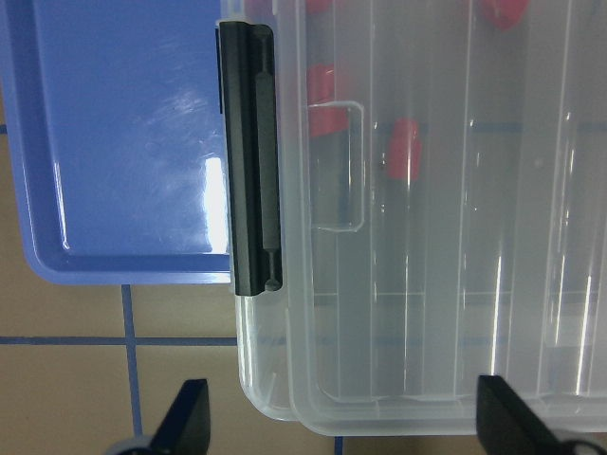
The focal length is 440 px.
[request] How far is the point at (10, 348) from me, looking through this camera? A rough figure will do.
[reply] It's 51 centimeters away.
[request] Judge whether the point at (497, 436) lies more than 5 centimeters away from the camera.
[reply] Yep
[request] Is it the point at (248, 232) or the point at (104, 107) that's farther from the camera?
[reply] The point at (104, 107) is farther.
